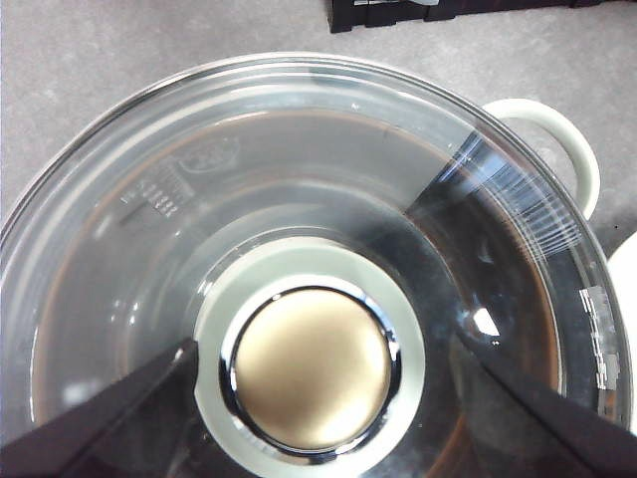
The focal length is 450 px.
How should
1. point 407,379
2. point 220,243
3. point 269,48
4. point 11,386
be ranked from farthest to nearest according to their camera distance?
point 269,48
point 220,243
point 11,386
point 407,379

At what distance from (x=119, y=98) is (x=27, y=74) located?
0.229ft

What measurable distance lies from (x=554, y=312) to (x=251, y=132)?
0.150 meters

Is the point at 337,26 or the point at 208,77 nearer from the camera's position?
the point at 208,77

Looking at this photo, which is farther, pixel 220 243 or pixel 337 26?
pixel 337 26

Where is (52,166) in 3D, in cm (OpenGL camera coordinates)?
(-10.3, 2.6, -16.9)

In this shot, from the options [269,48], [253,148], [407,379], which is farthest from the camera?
[269,48]

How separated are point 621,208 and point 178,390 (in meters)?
0.343

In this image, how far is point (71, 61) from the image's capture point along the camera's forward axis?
33.3 centimetres

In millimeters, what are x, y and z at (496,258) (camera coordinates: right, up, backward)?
(78, -10, -215)

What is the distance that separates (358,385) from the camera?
0.365 ft

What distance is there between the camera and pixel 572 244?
0.612 feet

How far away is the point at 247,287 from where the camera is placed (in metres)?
0.130

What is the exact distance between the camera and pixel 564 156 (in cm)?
33.9

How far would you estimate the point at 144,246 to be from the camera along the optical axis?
0.704 ft

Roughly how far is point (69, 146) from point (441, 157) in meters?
0.150

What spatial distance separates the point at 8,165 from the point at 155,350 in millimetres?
186

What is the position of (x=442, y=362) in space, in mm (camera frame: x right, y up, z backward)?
(63, -71, -259)

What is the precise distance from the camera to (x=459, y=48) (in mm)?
353

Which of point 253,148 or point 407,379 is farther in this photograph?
point 253,148

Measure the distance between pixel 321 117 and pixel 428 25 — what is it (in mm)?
212

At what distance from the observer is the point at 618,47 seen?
36.1 cm

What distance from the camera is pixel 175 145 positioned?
0.607 feet
